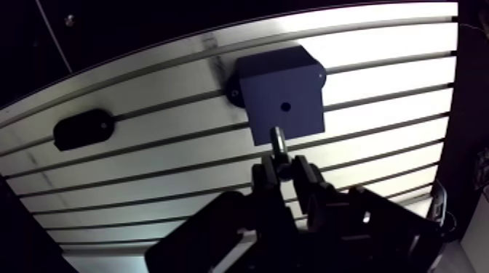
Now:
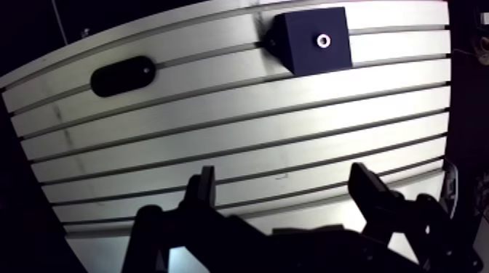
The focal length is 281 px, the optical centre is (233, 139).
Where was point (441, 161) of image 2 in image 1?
[429, 187]
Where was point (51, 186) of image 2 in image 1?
[41, 216]
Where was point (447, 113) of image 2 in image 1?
[441, 143]
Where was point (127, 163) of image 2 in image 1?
[105, 201]
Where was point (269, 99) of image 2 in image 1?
[237, 146]
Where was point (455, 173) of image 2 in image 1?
[444, 198]
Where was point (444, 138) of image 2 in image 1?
[435, 166]
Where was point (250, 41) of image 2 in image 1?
[210, 90]
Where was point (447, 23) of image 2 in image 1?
[454, 49]
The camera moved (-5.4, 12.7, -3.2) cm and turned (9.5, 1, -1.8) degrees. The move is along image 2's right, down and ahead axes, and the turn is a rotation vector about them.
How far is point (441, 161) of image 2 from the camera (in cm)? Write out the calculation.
In image 1: (429, 187)
Lens distortion: too large to triangulate
Depth by eye: about 44.3 cm
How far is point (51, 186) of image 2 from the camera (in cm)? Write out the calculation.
In image 1: (41, 216)
Lens distortion: too large to triangulate
Depth by eye: about 45.6 cm
